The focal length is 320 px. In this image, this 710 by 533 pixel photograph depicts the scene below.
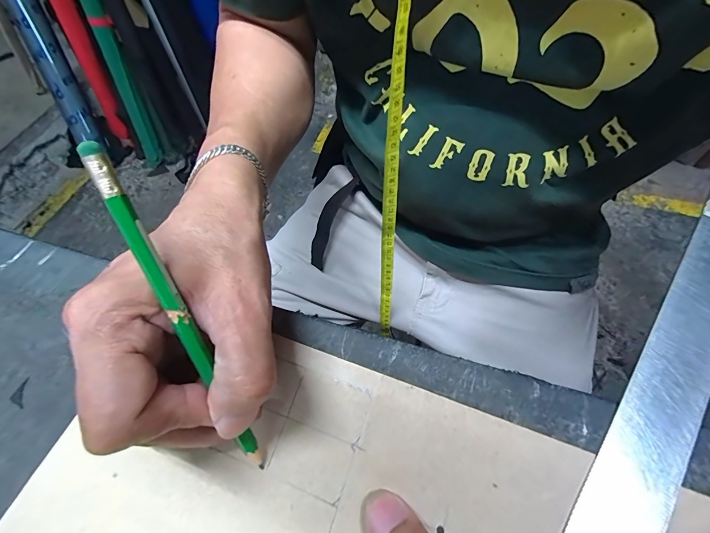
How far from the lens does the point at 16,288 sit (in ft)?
0.722

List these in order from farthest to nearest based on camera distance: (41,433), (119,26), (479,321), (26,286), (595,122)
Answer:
1. (119,26)
2. (479,321)
3. (595,122)
4. (26,286)
5. (41,433)

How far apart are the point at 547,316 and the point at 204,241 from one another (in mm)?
388

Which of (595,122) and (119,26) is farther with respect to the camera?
(119,26)

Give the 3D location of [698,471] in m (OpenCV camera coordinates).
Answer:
(0.149, 0.089, 0.141)

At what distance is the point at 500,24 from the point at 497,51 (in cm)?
1.5

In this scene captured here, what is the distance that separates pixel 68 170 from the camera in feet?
5.525

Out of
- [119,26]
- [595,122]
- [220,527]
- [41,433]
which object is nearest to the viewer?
[220,527]

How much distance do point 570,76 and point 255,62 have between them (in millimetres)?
225

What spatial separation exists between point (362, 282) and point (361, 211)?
89mm

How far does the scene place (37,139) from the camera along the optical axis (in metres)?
1.519

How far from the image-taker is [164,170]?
5.296 ft

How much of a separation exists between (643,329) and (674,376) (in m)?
1.148

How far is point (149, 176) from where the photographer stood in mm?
1617

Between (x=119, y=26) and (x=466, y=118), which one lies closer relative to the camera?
(x=466, y=118)

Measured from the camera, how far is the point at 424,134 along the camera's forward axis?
280 mm

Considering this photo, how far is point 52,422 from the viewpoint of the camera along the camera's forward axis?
0.576 ft

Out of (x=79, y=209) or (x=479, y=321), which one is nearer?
(x=479, y=321)

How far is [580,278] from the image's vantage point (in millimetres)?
367

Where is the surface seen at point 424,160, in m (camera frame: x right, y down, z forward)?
(0.062, -0.095, 0.292)

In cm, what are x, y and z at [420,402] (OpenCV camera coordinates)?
(3.3, 6.8, 16.2)

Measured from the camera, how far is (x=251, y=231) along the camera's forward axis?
16.1cm

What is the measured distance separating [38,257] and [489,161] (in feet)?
1.153
